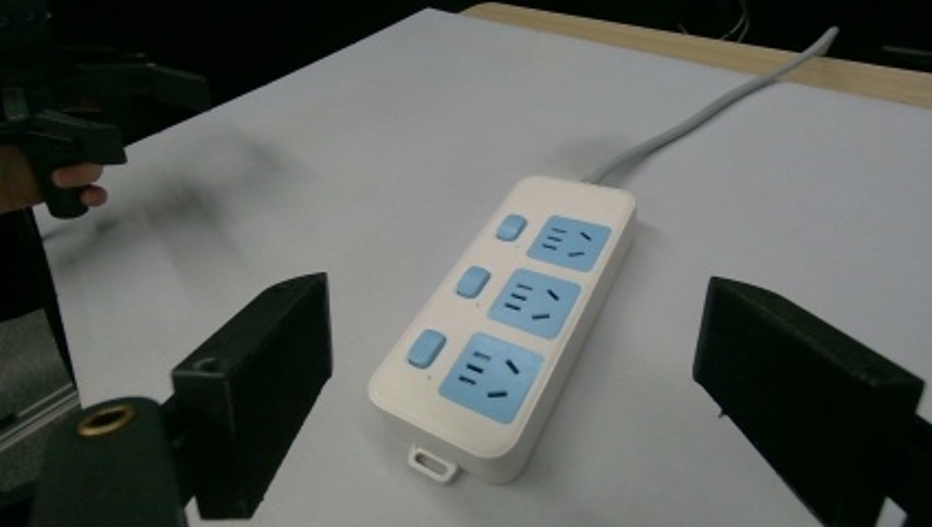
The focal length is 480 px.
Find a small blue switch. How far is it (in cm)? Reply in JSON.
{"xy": [429, 345], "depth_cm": 21.1}
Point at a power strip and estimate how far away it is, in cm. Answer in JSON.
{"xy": [467, 378], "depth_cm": 19.7}
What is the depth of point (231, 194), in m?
0.399
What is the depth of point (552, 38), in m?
0.496
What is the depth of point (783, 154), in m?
0.298
